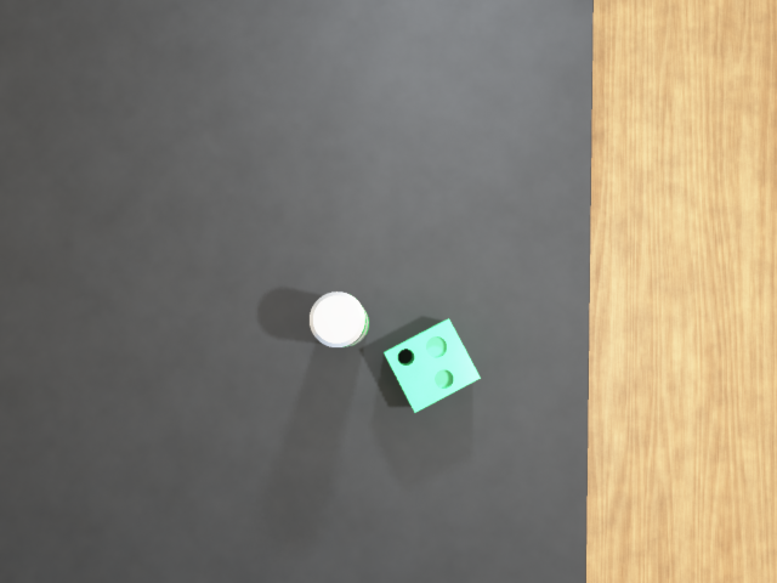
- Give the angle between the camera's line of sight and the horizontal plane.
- roughly 85 degrees
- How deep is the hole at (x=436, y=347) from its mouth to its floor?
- roughly 0.7 cm
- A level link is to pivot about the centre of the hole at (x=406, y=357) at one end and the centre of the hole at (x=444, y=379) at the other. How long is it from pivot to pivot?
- roughly 4.6 cm
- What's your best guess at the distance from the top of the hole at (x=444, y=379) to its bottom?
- roughly 1.1 cm
